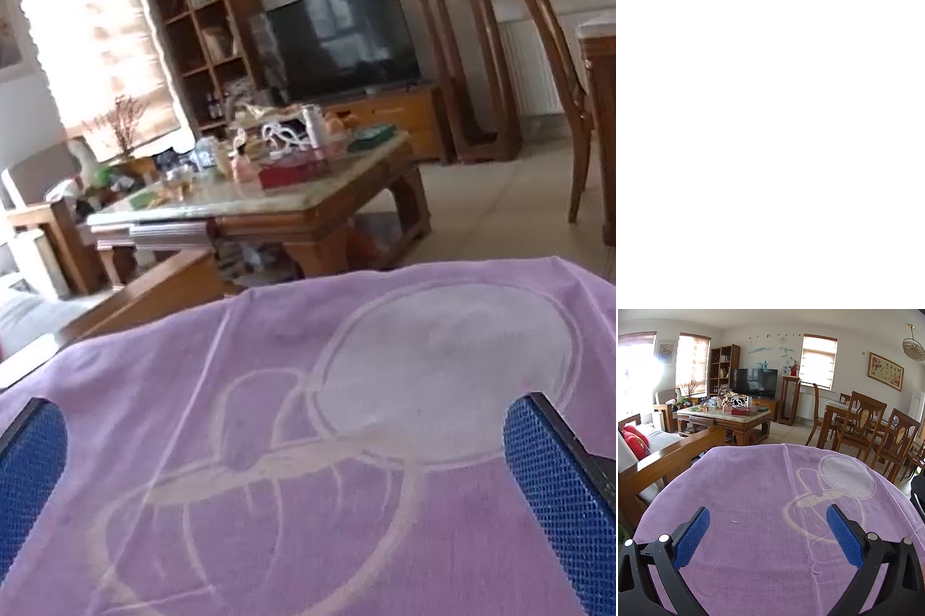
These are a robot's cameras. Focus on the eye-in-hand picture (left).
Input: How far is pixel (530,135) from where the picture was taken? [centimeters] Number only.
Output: 321.6
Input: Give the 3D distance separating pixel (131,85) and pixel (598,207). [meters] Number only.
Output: 3.516
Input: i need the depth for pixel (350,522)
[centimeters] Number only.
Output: 22.7
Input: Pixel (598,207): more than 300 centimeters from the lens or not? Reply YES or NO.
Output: NO
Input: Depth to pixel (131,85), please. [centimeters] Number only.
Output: 395.4
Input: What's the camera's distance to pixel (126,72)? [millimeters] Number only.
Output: 3920
